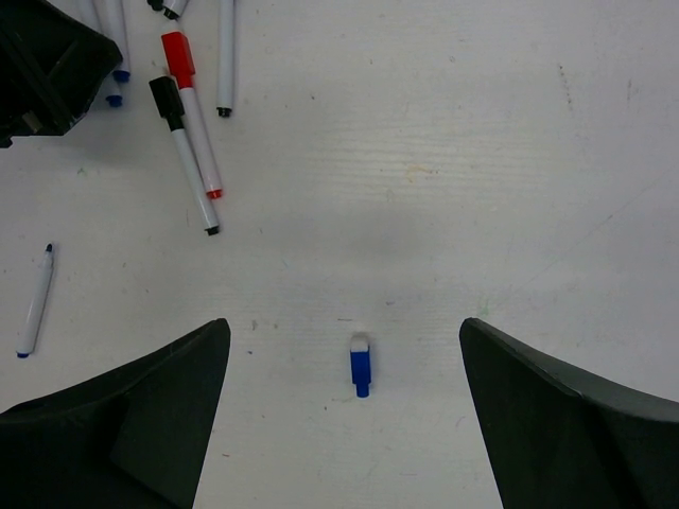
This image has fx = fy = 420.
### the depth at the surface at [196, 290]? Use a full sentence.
The surface at [196, 290] has a depth from the camera of 29.0 cm.

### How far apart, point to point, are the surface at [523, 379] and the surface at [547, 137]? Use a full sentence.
The estimated distance from the surface at [547, 137] to the surface at [523, 379] is 21.0 cm.

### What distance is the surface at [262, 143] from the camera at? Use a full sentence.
The surface at [262, 143] lies at roughly 27.3 cm from the camera.

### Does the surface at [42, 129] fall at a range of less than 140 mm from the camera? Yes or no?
no

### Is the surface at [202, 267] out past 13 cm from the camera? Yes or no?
yes

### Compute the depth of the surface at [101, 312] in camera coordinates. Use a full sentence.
The surface at [101, 312] appears at a camera distance of 29.8 cm.

